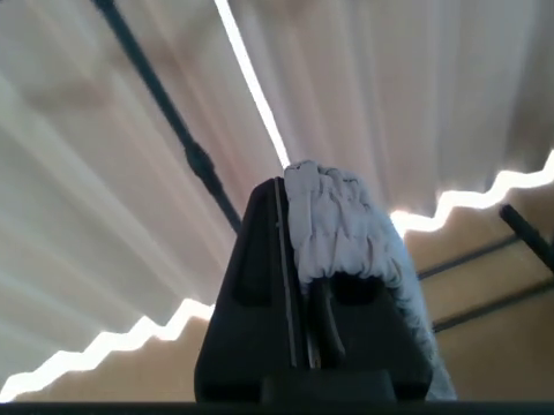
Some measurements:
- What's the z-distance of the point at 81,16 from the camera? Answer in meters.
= 0.586
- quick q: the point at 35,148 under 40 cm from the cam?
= No
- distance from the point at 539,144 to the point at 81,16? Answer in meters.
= 1.242
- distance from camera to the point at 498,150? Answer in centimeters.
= 111.4
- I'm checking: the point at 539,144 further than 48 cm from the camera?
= Yes
